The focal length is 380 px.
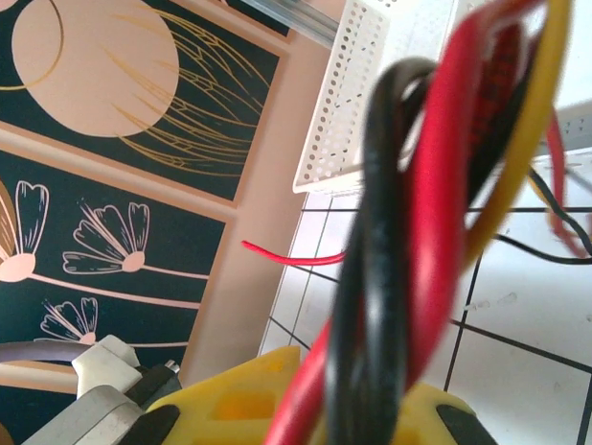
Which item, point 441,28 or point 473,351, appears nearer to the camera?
point 473,351

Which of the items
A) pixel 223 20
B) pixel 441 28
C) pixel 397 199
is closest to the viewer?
pixel 397 199

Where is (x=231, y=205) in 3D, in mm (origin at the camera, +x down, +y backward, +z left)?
(-32, -728, 124)

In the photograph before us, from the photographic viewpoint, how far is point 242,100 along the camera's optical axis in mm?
734

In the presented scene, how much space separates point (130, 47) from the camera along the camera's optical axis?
0.656 metres

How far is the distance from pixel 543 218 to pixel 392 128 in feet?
0.895

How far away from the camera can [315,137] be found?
54.7cm

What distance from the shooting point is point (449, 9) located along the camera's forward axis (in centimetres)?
46.0

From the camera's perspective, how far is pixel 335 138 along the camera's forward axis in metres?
0.558

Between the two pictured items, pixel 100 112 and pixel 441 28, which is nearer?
pixel 441 28

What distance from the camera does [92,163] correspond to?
63.6cm

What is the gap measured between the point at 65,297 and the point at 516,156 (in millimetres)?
711

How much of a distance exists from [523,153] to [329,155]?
49.8cm

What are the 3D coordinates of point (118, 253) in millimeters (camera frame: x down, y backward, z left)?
(54, -652, 307)

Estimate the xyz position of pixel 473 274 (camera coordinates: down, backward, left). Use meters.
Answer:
(0.044, -0.316, -0.150)

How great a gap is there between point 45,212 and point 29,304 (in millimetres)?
150

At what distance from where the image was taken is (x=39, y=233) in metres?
0.607

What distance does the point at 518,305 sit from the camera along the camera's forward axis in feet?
0.894

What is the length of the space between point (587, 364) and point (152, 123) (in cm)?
67.4

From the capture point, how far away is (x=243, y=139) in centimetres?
73.6

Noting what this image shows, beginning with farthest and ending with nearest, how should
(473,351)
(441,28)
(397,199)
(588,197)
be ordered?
1. (441,28)
2. (473,351)
3. (588,197)
4. (397,199)

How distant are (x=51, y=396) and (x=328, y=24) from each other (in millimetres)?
850

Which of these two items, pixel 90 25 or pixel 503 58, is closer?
pixel 503 58
